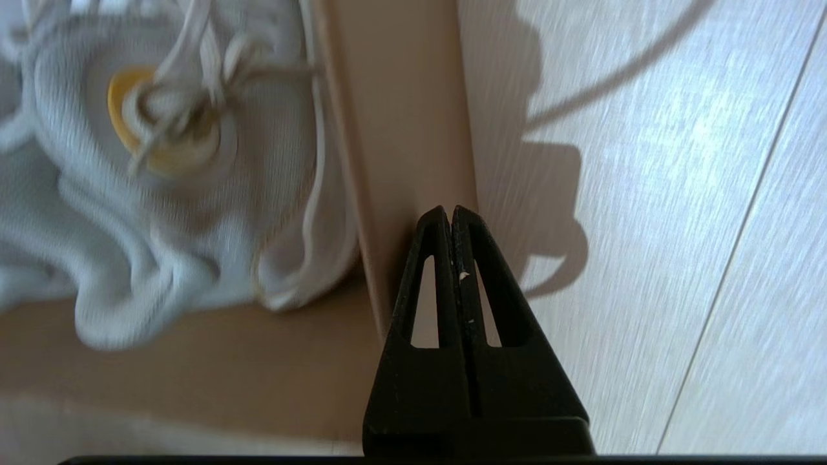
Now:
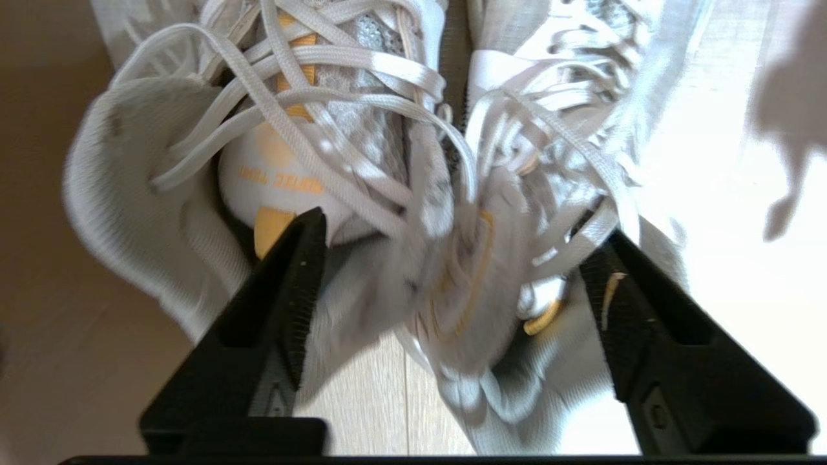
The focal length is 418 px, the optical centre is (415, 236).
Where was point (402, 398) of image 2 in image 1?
[717, 269]
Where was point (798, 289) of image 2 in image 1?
out of view
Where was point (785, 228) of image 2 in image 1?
out of view
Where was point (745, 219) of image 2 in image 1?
out of view
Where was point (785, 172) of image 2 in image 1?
out of view
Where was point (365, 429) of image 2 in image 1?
[641, 299]
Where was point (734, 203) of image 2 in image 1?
out of view
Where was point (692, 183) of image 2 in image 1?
out of view
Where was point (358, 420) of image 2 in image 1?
[636, 282]
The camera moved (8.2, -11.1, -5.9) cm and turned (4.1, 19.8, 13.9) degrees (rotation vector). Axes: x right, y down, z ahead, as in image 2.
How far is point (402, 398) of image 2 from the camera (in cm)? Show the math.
In image 1: (717, 269)
Lens distortion: small
Without the rotation = (717, 269) rotated by (-4.1, -19.8, -13.9) degrees = (539, 245)
Shift in y = 245 − 398 = -153 px
Pixels from centre = 245 − 236 = 9 px
Depth = (focal length × move down − pixels from centre × move ahead) ÷ shift = (418 × (-11.1) − 9 × (-5.9)) ÷ (-153) = (-4639.8 − (-53.1)) ÷ (-153) = -4586.7 ÷ (-153) = 30.0 cm
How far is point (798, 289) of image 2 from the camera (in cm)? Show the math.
In image 1: out of view, so can't triangulate
Depth by eye ≈ 29.4 cm
